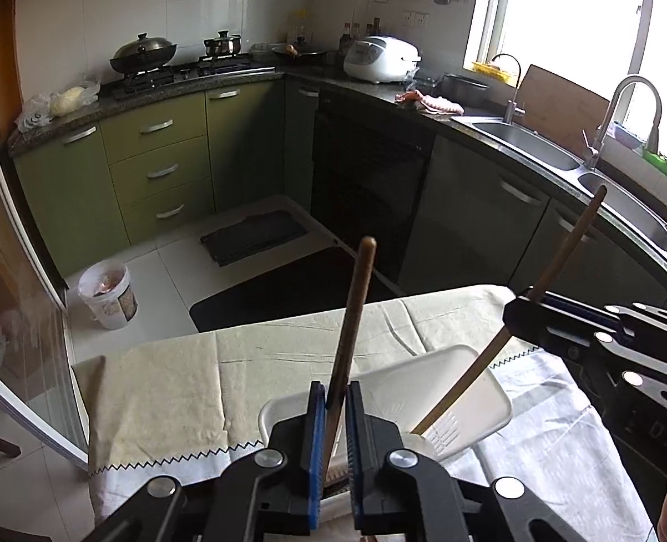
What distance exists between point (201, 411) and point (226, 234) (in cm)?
145.1

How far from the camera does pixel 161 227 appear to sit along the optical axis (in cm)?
151.7

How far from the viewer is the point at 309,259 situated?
62.25 inches

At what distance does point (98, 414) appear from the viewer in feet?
0.94

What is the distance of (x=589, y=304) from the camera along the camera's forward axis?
0.71m

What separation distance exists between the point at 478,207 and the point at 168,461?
0.96m

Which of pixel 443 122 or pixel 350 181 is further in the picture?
pixel 350 181

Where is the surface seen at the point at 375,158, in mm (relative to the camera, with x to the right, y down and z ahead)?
(152, -410, 1191)

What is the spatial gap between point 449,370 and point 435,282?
104.3 centimetres

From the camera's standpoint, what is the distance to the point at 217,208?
1.67 m

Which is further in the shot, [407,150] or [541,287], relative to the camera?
[407,150]

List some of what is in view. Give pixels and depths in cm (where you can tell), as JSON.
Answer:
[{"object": "table", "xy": [170, 384], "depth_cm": 32.8}, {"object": "dark chopstick", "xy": [350, 329], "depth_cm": 11.9}, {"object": "white utensil holder", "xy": [470, 390]}]

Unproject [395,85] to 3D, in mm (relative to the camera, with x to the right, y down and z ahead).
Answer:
(256, -788, 1276)

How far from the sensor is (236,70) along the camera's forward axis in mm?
1357

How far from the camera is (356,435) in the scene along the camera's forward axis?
0.280 feet

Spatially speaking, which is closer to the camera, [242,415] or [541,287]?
[541,287]

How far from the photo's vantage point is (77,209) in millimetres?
1156

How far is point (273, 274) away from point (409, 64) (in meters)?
1.11
